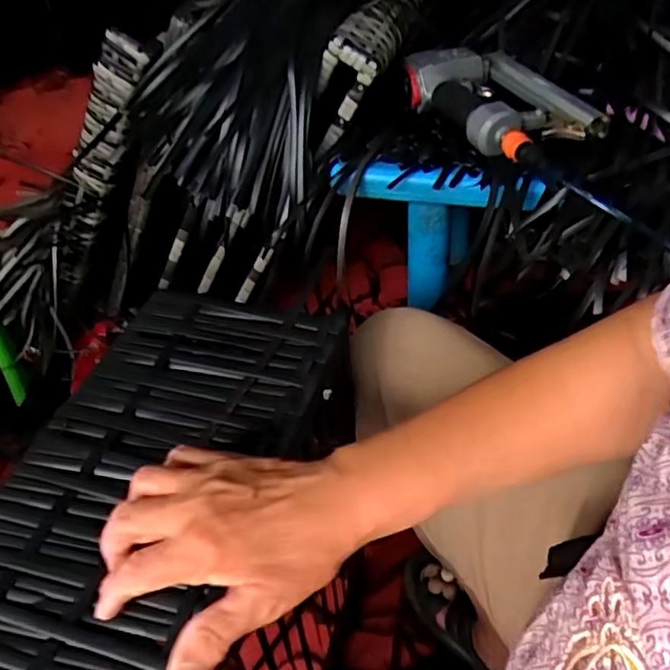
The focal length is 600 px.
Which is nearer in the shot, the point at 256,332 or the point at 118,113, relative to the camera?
the point at 256,332

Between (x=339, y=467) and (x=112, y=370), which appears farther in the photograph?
(x=112, y=370)

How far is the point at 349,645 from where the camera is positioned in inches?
30.76

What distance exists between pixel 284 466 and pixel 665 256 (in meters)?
0.449

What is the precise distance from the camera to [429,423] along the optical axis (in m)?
0.360

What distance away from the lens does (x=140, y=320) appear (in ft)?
1.734

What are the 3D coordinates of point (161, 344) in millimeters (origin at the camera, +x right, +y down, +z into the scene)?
(-148, 8, 510)

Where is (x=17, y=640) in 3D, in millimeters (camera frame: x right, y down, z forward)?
(-180, 173, 341)

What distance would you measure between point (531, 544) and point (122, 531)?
0.305 metres

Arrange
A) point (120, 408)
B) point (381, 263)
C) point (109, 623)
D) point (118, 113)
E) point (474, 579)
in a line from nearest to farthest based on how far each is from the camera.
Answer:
point (109, 623) < point (120, 408) < point (474, 579) < point (118, 113) < point (381, 263)

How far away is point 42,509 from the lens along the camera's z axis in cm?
40.3

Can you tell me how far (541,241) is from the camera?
0.637m

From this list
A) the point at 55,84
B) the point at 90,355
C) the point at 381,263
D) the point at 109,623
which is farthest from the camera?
the point at 55,84

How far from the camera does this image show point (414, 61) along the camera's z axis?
0.752m

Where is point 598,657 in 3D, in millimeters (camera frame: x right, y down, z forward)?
(115, 140, 262)

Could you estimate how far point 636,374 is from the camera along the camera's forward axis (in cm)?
34.6

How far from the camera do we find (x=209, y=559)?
315 mm

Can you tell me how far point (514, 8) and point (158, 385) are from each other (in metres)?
0.710

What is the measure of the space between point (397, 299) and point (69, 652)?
1.059 m

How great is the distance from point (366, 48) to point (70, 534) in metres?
0.583

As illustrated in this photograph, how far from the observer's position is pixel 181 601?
1.144 feet

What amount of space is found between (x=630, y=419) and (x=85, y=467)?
35.9 cm
